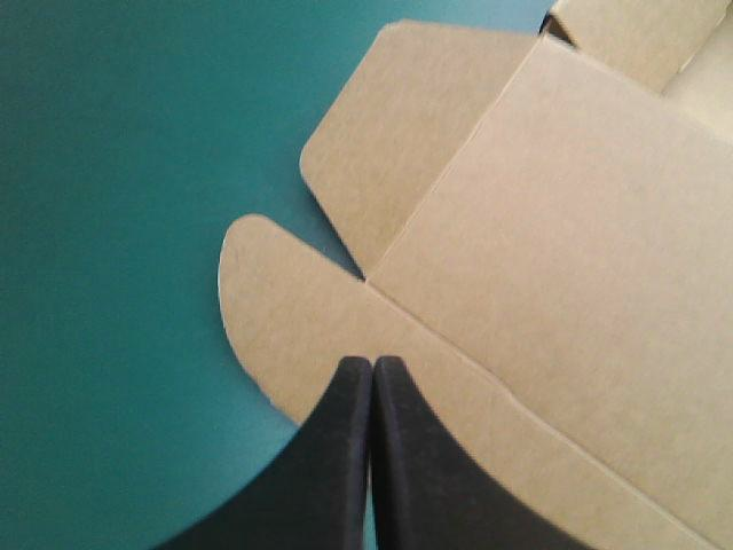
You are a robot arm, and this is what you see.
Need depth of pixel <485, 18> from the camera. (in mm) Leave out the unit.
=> 427
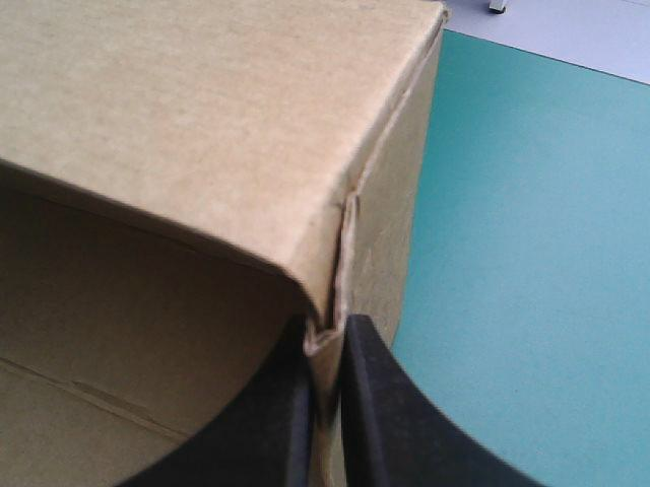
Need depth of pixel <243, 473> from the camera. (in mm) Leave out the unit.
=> 61
